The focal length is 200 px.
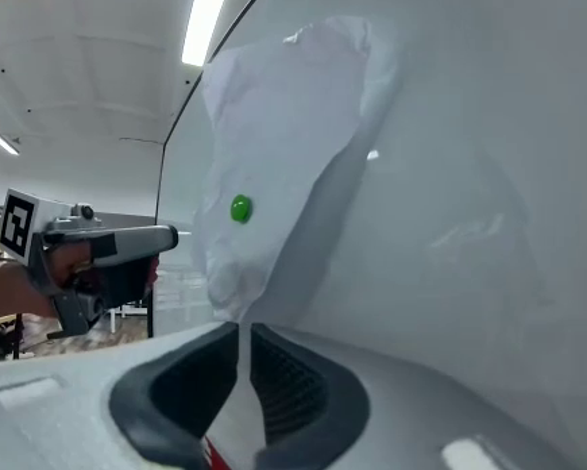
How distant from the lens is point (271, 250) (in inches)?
7.11

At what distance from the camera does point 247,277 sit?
7.78 inches

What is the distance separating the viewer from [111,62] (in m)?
1.59

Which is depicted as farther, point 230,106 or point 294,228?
point 230,106

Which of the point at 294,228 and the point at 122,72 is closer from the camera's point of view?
the point at 294,228

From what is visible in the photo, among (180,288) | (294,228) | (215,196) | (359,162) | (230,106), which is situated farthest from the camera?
(180,288)

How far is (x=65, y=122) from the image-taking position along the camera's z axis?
2148 mm

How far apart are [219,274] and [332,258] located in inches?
5.91

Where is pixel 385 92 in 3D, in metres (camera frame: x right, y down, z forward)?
(0.065, -0.092, 0.117)

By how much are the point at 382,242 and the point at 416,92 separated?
3.74 inches

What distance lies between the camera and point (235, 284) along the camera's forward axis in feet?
0.69

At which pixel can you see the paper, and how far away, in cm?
(285, 134), 17.6 cm

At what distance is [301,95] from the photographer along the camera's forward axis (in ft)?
0.53

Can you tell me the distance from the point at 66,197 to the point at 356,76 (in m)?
5.77

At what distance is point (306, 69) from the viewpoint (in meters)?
0.15

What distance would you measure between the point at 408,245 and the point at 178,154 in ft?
1.99

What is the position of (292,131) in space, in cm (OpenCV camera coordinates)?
(0.2, -9.2, 17.0)

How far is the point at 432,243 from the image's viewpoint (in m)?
0.10
